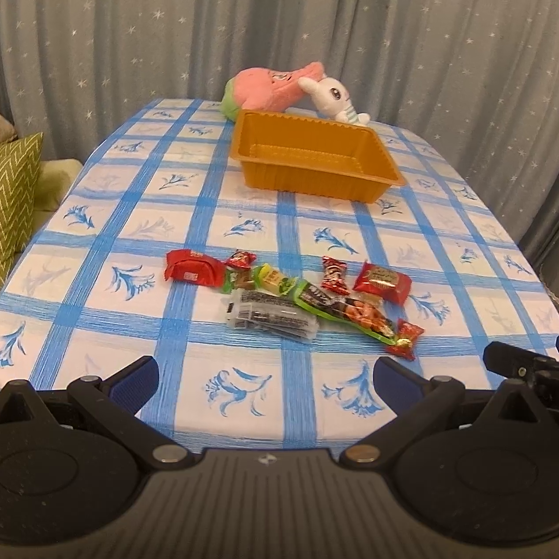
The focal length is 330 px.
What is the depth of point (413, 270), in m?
0.410
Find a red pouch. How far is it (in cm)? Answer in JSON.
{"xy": [381, 281], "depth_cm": 34.8}
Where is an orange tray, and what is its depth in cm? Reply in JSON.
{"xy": [283, 152], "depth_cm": 59.1}
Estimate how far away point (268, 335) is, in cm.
31.1
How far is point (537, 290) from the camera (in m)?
0.415
